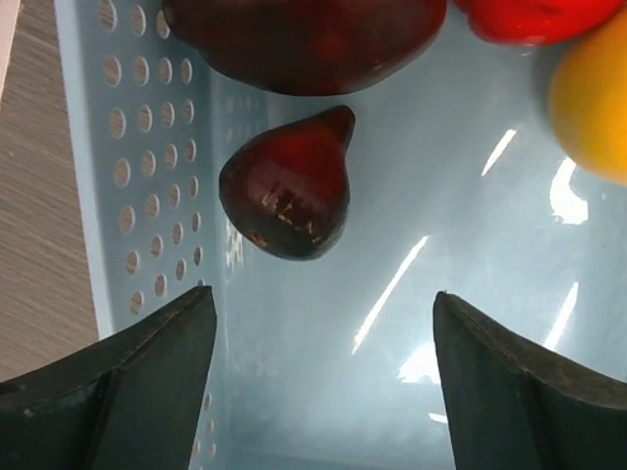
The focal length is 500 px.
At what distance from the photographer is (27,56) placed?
221 mm

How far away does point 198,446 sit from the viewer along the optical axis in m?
0.230

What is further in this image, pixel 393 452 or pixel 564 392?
pixel 393 452

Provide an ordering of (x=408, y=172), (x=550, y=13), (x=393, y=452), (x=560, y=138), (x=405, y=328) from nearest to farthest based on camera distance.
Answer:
(x=550, y=13)
(x=560, y=138)
(x=408, y=172)
(x=405, y=328)
(x=393, y=452)

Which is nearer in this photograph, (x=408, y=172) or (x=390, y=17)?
(x=390, y=17)

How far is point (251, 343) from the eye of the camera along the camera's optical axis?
0.246 m

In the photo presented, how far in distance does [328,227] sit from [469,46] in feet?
0.290

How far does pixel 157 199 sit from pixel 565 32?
5.50 inches

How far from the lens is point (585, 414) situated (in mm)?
60

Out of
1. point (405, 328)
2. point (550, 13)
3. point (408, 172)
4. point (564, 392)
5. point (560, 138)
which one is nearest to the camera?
point (564, 392)

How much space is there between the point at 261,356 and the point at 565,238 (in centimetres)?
15.0

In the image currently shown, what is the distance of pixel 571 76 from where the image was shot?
0.154 meters

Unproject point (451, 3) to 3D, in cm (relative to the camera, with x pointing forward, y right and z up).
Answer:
(18.3, 5.1, 8.6)

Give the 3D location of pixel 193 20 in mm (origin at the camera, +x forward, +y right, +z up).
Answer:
(145, -35, 62)

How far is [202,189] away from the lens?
0.209 meters

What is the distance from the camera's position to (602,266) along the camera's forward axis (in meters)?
0.205

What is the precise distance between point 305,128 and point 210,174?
5.7 centimetres

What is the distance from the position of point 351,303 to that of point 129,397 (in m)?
0.152

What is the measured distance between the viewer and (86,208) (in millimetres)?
144

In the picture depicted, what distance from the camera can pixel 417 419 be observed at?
0.799ft

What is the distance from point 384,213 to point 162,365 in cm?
13.2

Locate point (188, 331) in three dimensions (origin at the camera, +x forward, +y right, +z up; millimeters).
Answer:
(122, -31, -24)
